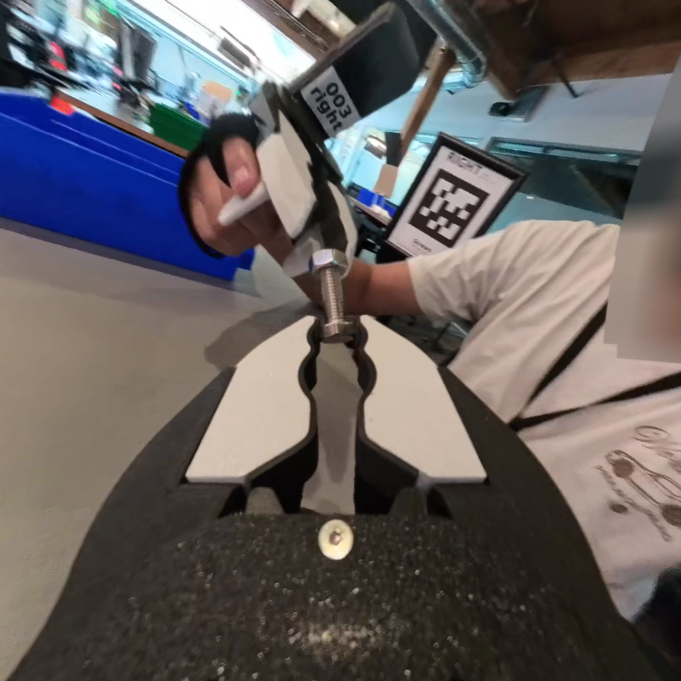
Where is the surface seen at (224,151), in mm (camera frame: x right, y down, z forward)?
(-67, -109, 164)

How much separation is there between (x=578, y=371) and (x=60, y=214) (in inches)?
24.51

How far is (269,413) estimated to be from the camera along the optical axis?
0.08 meters

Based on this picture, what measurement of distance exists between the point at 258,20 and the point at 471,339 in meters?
6.91

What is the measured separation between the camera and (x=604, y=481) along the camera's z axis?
11.77 inches

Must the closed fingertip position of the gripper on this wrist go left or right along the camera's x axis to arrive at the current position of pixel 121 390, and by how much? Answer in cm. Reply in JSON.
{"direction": "left", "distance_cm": 15.7}

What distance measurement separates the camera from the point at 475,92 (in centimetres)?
420.9

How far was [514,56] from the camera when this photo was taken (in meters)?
3.40

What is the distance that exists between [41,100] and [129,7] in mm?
6419

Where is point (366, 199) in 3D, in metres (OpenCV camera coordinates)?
(0.271, -1.449, 2.929)

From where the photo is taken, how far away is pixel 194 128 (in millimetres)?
1351

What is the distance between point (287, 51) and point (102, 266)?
22.494ft

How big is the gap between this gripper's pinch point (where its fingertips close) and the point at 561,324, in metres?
0.36

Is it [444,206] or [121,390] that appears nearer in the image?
[121,390]

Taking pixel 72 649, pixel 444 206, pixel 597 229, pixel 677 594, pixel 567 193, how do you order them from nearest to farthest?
pixel 72 649, pixel 597 229, pixel 677 594, pixel 444 206, pixel 567 193

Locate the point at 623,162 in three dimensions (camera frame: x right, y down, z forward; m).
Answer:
(2.960, -1.860, 2.993)

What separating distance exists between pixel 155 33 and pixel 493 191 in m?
6.19

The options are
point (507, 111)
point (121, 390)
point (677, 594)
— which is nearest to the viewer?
point (121, 390)

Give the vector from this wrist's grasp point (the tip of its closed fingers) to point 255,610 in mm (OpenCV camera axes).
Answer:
(-11, 48, -102)

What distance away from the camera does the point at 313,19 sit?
4.78 metres

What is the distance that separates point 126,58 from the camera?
1931 millimetres

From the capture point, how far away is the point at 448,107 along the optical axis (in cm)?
458.7

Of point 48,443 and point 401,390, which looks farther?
point 48,443

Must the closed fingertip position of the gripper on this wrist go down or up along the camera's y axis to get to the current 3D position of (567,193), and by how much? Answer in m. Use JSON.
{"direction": "up", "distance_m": 1.800}

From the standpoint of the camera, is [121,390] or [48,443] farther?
[121,390]

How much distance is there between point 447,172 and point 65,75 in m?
2.39

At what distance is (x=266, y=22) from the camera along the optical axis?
4743 millimetres
